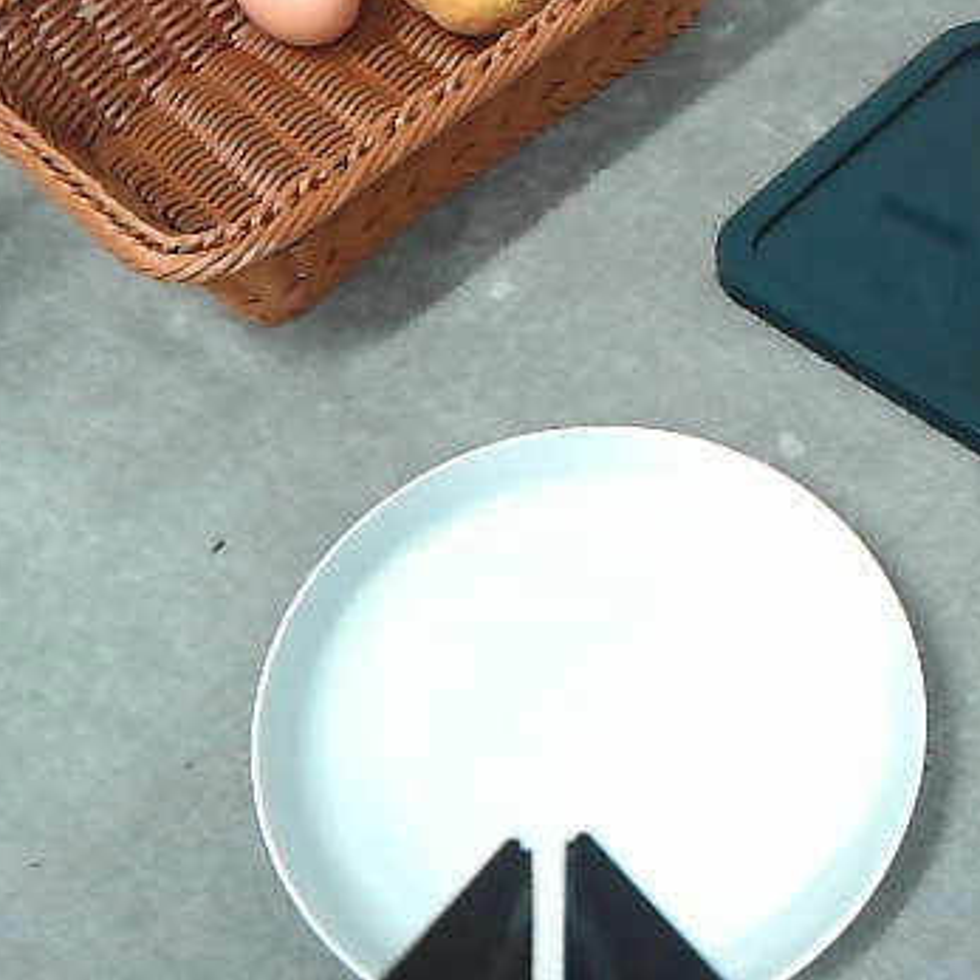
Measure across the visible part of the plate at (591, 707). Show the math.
True size: about 18.5 cm
Edges: (256, 804), (917, 656)
Size in pixels = sqrt((917 - 256)^2 + (804 - 656)^2) = 677 px
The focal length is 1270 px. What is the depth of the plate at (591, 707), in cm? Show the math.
Depth = focal length * true size / size in pixels = 1270 * 18.5 / 677 = 34.7 cm
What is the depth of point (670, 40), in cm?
51.2
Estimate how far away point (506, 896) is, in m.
0.107
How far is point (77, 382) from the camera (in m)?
0.469
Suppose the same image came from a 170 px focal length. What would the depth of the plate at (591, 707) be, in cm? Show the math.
Depth = focal length * true size / size in pixels = 170 * 18.5 / 677 = 4.6 cm
